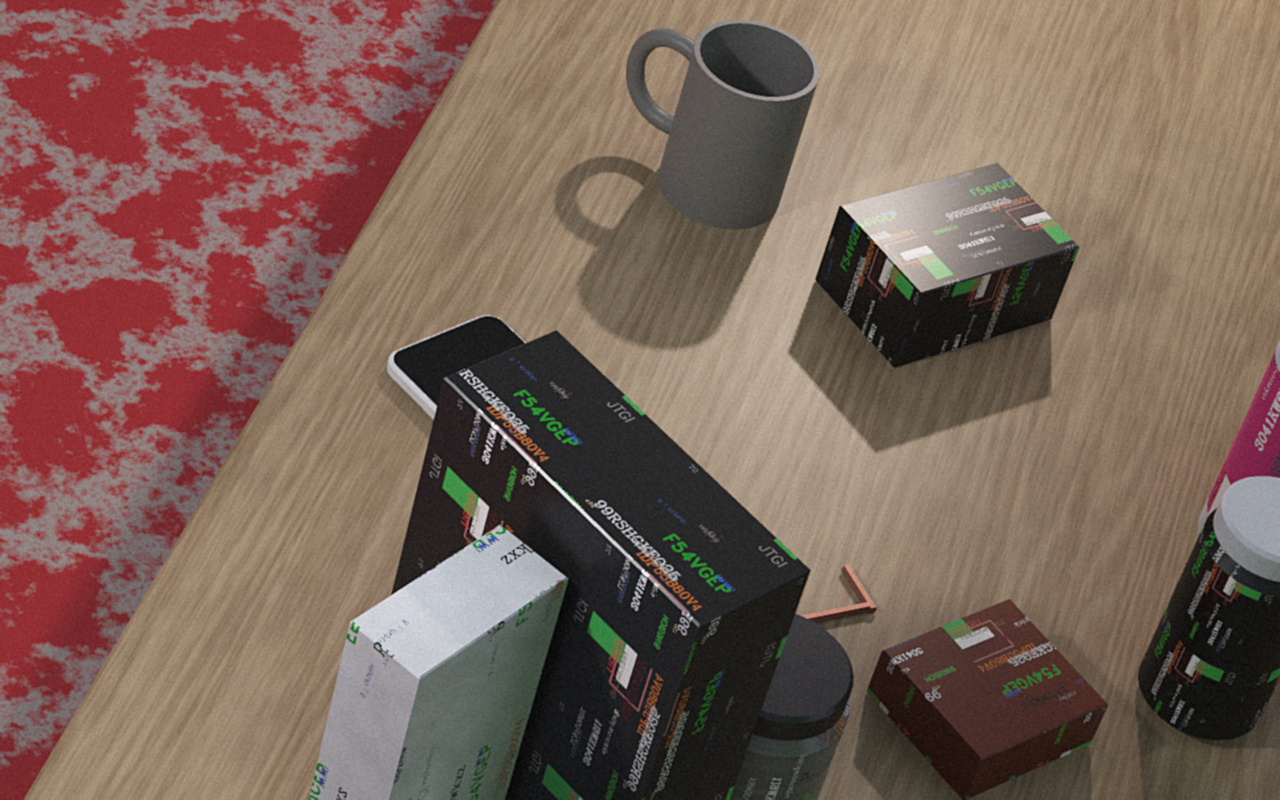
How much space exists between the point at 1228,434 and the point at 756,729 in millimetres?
454

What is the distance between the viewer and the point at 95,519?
2.61 m

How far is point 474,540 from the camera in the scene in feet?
4.75

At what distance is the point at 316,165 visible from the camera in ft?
9.70

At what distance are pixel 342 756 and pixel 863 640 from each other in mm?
341

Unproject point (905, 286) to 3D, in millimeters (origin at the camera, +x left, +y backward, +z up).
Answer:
(-133, -1779, 57)

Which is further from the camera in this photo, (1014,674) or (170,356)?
(170,356)

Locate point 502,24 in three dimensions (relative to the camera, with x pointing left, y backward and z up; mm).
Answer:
(75, -1946, 206)

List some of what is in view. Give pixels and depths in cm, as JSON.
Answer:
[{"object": "box", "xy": [945, 264], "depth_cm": 179.1}]

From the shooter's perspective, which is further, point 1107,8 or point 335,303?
point 1107,8

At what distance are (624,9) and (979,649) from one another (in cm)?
51.2

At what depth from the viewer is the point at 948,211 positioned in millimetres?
1823

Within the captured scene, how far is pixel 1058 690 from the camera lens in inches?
63.72

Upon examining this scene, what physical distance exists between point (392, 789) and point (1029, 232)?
1.904 ft

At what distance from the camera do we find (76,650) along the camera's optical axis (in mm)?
2511

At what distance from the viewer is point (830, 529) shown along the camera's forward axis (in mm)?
1708

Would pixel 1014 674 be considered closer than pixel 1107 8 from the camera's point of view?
Yes

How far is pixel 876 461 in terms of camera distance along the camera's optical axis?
1750 millimetres
